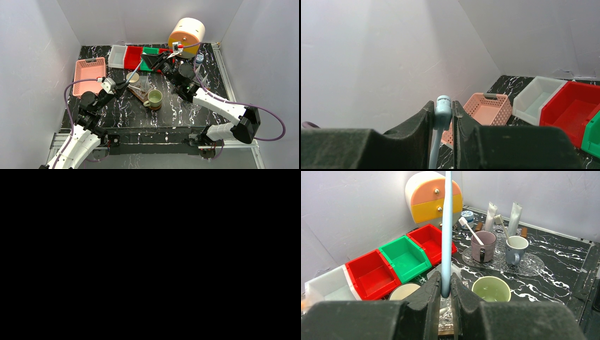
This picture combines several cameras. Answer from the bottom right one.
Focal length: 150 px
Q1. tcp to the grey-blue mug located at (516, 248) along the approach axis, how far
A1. 24.4 centimeters.

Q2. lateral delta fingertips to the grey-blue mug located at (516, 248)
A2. Right 21.8 centimeters.

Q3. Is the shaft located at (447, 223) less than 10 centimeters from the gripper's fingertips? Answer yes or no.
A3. Yes.

